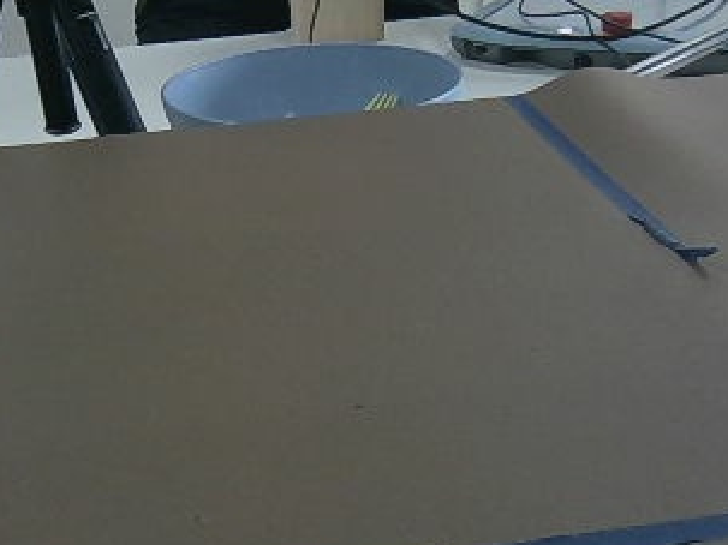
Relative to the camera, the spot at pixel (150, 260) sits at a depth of 46.8 centimetres.
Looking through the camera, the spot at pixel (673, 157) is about 54.9 centimetres away.
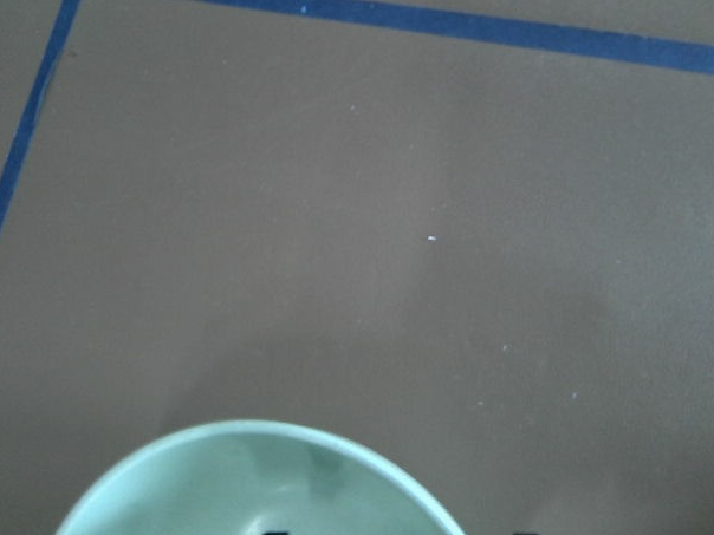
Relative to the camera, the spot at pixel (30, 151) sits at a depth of 24.1 centimetres.
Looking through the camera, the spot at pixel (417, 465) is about 18.4 centimetres away.
